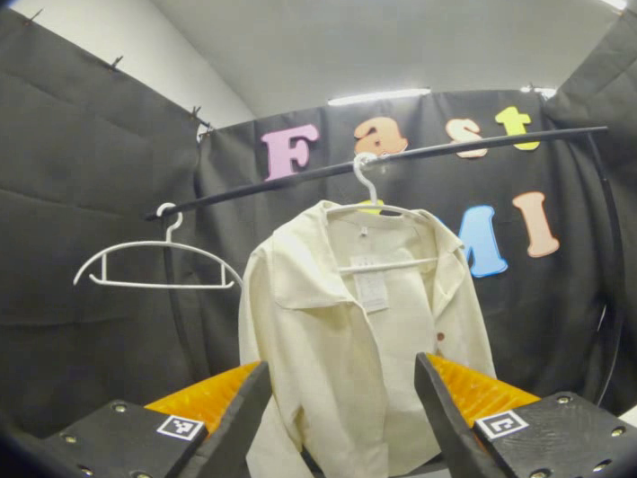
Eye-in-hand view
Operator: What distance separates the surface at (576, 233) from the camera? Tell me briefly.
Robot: 757 millimeters or so.
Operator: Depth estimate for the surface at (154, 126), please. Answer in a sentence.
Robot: It's roughly 1133 millimeters from the lens.
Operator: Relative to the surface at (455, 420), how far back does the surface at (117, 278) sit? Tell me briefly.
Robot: Around 733 millimeters, I think.
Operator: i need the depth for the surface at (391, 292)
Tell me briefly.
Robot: Around 427 millimeters.
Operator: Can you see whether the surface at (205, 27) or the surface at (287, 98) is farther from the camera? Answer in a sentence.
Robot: That's the surface at (287, 98).
